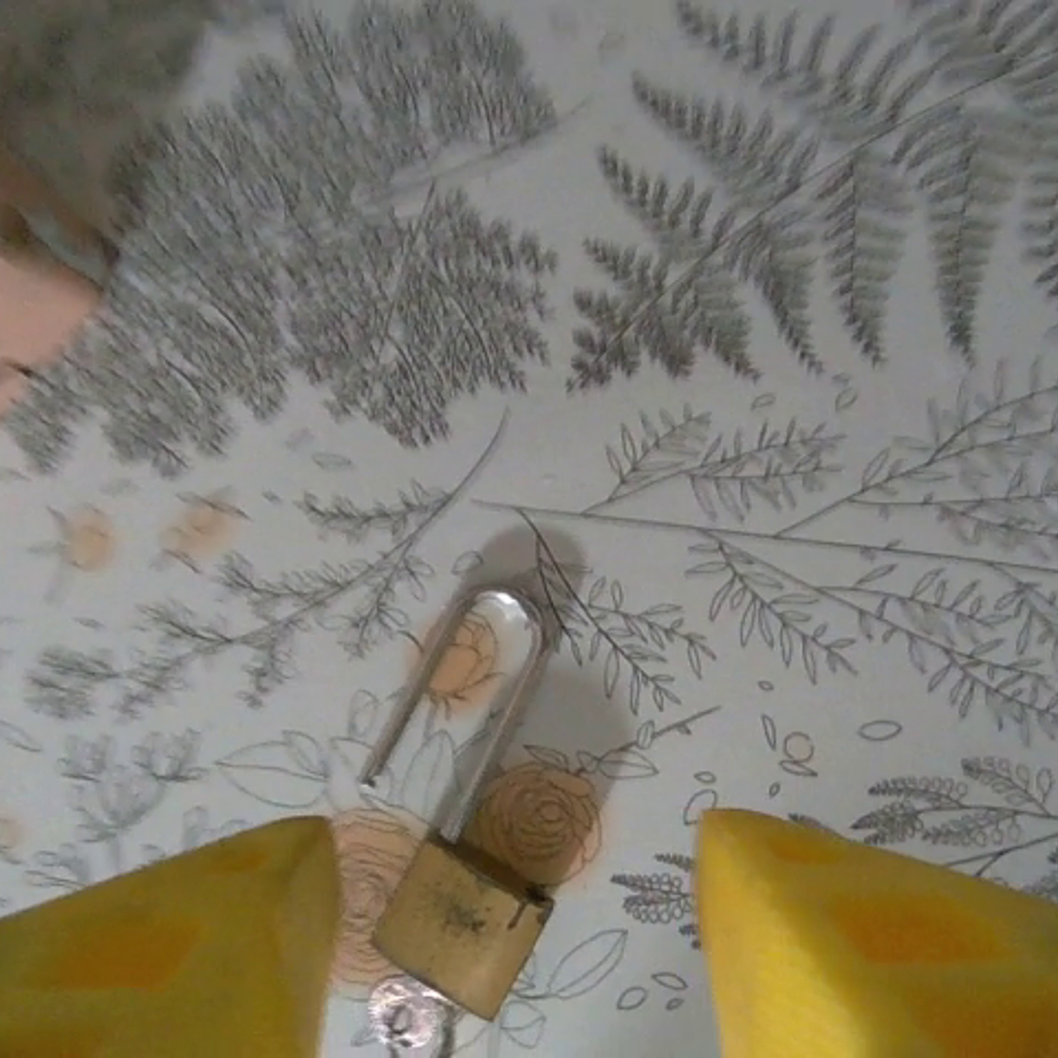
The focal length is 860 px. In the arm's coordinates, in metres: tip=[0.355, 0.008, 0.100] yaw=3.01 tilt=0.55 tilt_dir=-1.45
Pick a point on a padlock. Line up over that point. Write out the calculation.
Padlock: pixel (461, 913)
Going straight down, the gripper lands at: (577, 735)
Error right in the image: about -0.024 m
Error up in the image: about -0.033 m
Image right, in the arm's axes = (cos(yaw), sin(yaw)) = (cos(3.01), sin(3.01)) = (-0.991, 0.131)
Image up, in the arm's axes = (-sin(yaw), cos(yaw)) = (-0.131, -0.991)
Move = error right * image right + error up * image up = -0.024 * (-0.991, 0.131) + (-0.033) * (-0.131, -0.991) = (0.028, 0.030) m
New position = tip + move = (0.355, 0.008) + (0.028, 0.030) = (0.383, 0.038) m
Distance to move = sqrt(0.028^2 + 0.030^2) = 0.041 m
Lined up already (within 0.02 m)? 0.041 >= 0.02, so no
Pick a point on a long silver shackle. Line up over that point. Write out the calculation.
Long silver shackle: pixel (525, 693)
Going straight down, the gripper lands at: (577, 735)
Error right in the image: about -0.011 m
Error up in the image: about 0.010 m
Image right, in the arm's axes = (cos(yaw), sin(yaw)) = (cos(3.01), sin(3.01)) = (-0.991, 0.131)
Image up, in the arm's axes = (-sin(yaw), cos(yaw)) = (-0.131, -0.991)
Move = error right * image right + error up * image up = -0.011 * (-0.991, 0.131) + 0.010 * (-0.131, -0.991) = (0.010, -0.011) m
New position = tip + move = (0.355, 0.008) + (0.010, -0.011) = (0.365, -0.003) m
Distance to move = sqrt(0.010^2 + (-0.011)^2) = 0.015 m
Lined up already (within 0.02 m)? 0.015 < 0.02, so yes
